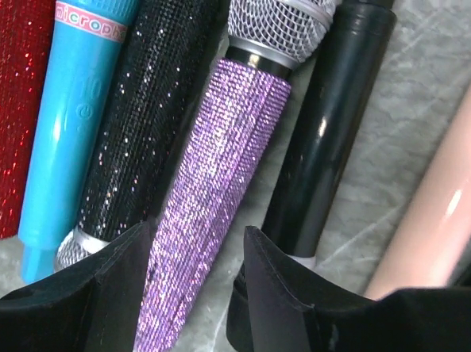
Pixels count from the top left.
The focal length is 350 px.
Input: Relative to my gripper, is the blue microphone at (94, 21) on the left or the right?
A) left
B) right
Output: A)
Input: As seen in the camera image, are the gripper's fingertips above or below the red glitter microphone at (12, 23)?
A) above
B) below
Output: B)
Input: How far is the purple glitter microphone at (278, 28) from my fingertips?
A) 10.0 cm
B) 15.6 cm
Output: A)
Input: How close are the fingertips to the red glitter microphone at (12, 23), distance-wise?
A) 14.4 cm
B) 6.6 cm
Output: A)
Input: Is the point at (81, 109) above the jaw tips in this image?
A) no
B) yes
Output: B)
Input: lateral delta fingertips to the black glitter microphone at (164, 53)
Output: 1.6 cm left.
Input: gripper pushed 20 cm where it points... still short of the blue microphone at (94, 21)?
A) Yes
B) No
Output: B)
